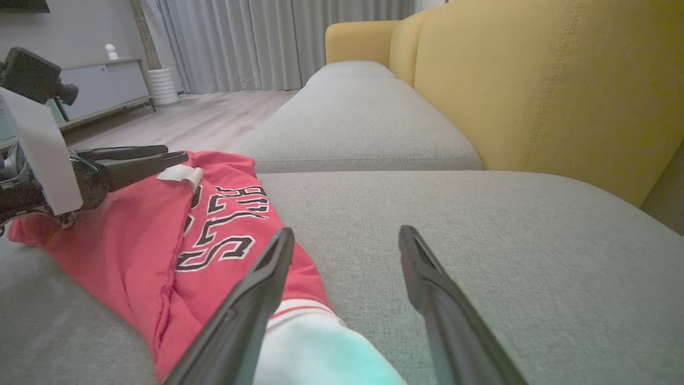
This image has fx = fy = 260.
- depth of the white cloth near (315, 353)
A) 22.2 cm
B) 11.7 cm
- B)
- The yellow backrest near (535, 80) is how far from the camera?
A) 43.6 cm
B) 23.1 cm
- A)
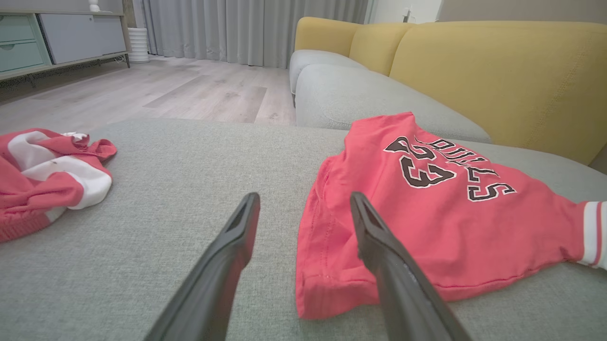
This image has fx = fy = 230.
- depth of pixel (141, 53)
A) 30.4 cm
B) 126.6 cm
C) 258.3 cm
D) 62.1 cm
- C)
- The red garment near (427, 222) is how far from the camera?
A) 4.2 cm
B) 22.0 cm
C) 12.6 cm
D) 7.3 cm
- B)
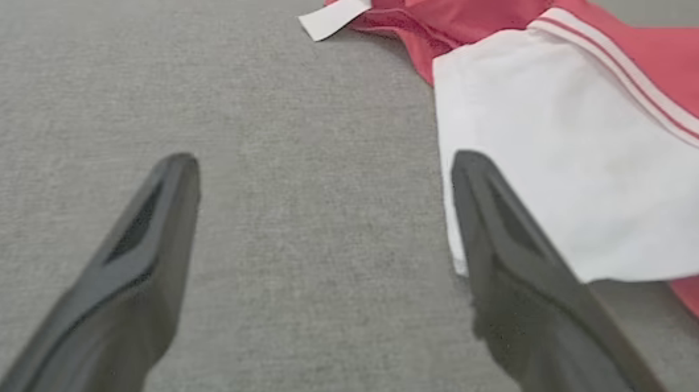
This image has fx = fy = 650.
- depth of pixel (37, 294)
A) 18.5 cm
B) 38.8 cm
- A)
- Pixel (89, 188) is how far from the camera?
A) 8.0 cm
B) 4.9 cm
C) 21.9 cm
D) 13.3 cm
- C)
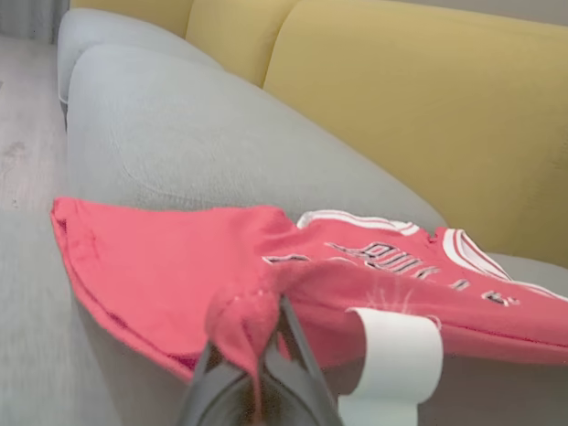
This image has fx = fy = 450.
- depth of pixel (549, 185)
A) 71.9 cm
B) 48.9 cm
- A)
- Pixel (113, 355) is how far from the camera?
A) 18.7 cm
B) 34.4 cm
- A)
